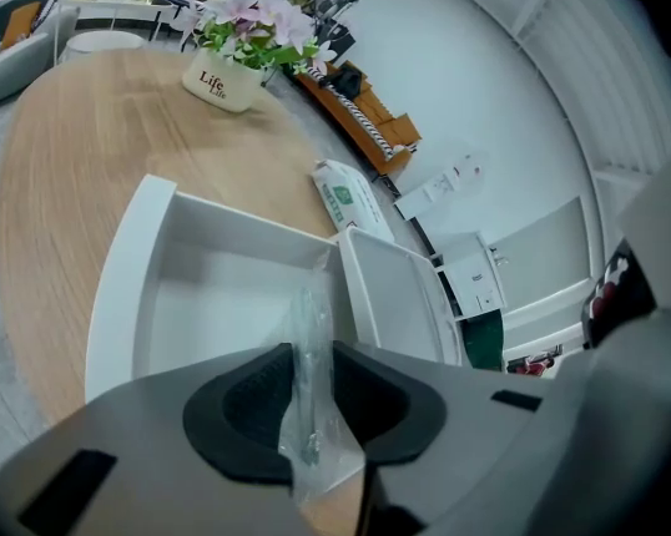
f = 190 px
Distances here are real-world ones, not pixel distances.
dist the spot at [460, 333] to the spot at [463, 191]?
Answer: 232.2 cm
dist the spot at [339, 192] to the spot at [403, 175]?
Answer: 282.7 cm
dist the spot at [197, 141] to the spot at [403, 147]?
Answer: 266.3 cm
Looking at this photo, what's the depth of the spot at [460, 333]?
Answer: 297.1 cm
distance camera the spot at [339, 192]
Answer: 28.5 cm
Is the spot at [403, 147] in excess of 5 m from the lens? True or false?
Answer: False
